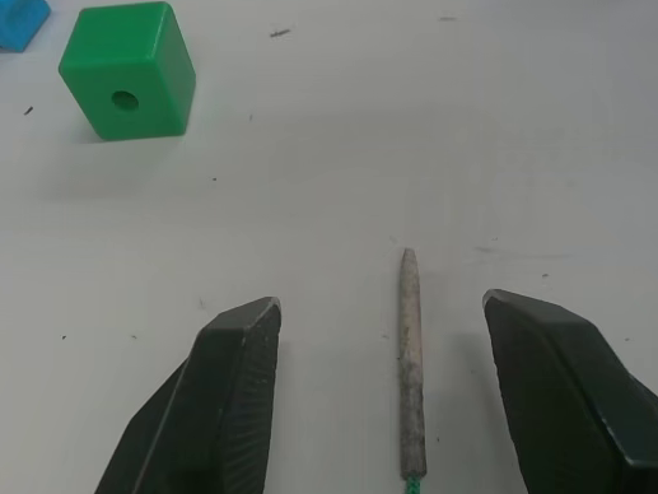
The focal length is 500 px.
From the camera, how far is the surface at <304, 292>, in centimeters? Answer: 12.5
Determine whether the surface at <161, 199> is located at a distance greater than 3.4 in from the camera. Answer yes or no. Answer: Yes.
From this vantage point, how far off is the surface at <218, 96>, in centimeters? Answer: 17.4
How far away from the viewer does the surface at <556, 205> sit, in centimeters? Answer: 13.3
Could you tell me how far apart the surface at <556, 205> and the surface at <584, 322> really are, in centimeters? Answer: 6.8
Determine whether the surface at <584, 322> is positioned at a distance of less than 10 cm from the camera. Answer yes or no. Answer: Yes.
